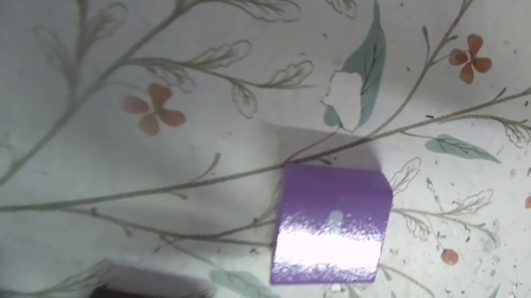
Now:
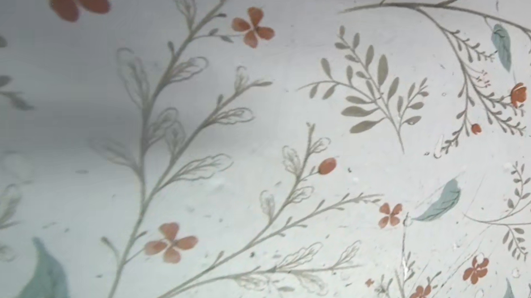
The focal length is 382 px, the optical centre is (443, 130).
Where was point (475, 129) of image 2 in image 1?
out of view
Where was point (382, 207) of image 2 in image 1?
out of view
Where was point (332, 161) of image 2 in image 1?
out of view
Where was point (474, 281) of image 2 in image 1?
out of view
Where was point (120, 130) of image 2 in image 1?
out of view
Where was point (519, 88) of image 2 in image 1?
out of view
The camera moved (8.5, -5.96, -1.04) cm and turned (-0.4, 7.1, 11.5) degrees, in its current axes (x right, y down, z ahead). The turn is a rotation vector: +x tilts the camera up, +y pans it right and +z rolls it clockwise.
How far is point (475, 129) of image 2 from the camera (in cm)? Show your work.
In image 1: out of view, so can't triangulate
Depth: about 19.3 cm
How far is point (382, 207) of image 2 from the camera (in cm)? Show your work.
In image 1: out of view, so can't triangulate
Depth: about 17.5 cm
